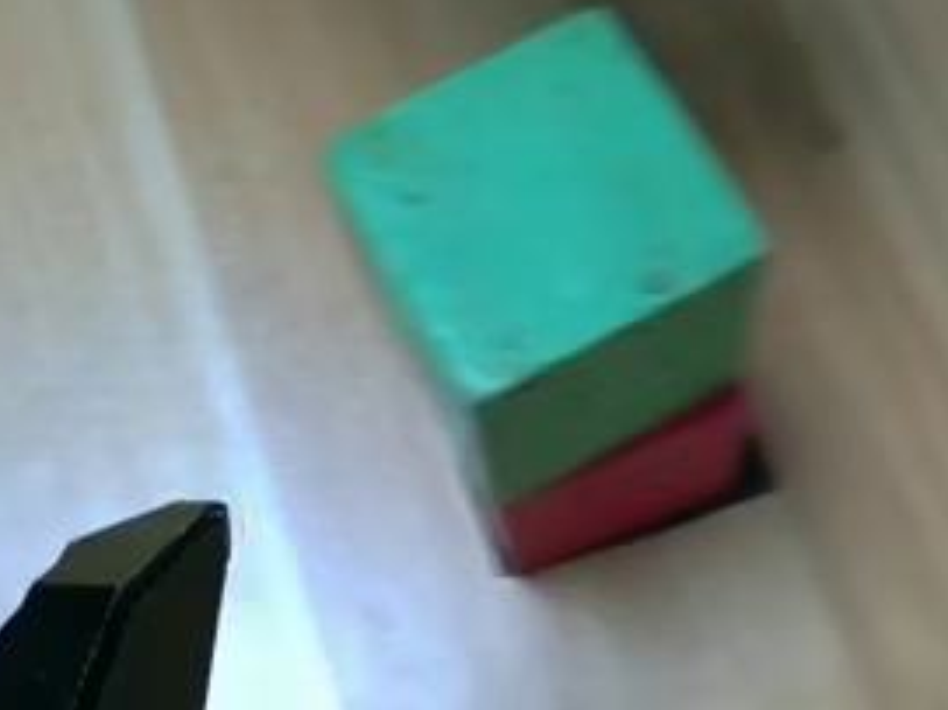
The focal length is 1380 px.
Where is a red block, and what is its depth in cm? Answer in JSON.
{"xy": [687, 463], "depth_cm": 21.4}
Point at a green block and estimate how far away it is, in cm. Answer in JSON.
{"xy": [564, 246], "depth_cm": 17.1}
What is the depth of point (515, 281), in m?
0.17
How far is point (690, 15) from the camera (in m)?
0.27
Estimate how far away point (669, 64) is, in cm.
27.0
